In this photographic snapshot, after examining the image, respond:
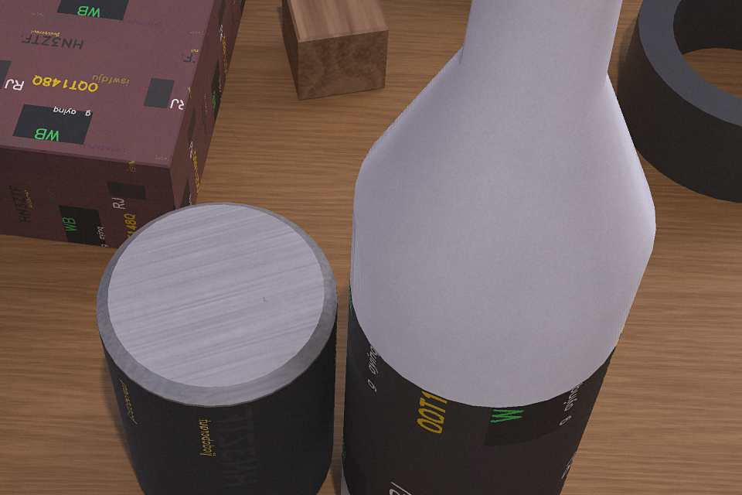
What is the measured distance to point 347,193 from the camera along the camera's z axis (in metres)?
0.563

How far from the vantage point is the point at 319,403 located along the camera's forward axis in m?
0.424

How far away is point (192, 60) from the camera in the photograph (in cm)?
52.2

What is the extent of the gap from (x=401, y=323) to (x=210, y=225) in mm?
112

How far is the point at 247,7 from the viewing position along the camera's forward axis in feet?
2.044

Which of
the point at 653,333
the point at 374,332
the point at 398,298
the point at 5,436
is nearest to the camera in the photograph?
the point at 398,298

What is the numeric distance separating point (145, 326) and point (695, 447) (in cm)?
22.5

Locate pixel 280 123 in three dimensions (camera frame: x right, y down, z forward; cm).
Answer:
(-4.0, -5.5, 58.4)

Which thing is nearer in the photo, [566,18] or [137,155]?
[566,18]

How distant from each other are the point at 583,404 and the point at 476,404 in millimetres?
39

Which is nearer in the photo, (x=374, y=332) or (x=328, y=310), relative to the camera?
(x=374, y=332)

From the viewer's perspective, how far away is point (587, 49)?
0.868ft

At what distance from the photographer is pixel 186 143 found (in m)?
0.520

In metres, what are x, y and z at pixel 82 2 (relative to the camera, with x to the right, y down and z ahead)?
(-0.118, -0.100, 0.538)

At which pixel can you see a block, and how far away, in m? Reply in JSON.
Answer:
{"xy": [335, 46], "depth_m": 0.566}

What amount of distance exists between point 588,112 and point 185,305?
0.533 feet

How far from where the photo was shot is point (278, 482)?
0.442 m

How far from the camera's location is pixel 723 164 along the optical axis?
551 millimetres
